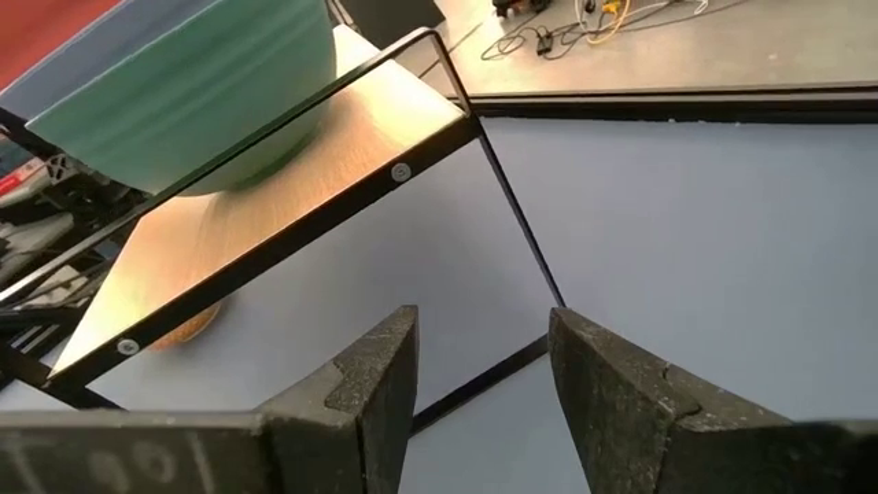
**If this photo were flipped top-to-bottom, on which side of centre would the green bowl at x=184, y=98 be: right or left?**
left

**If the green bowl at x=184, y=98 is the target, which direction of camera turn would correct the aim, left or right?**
left

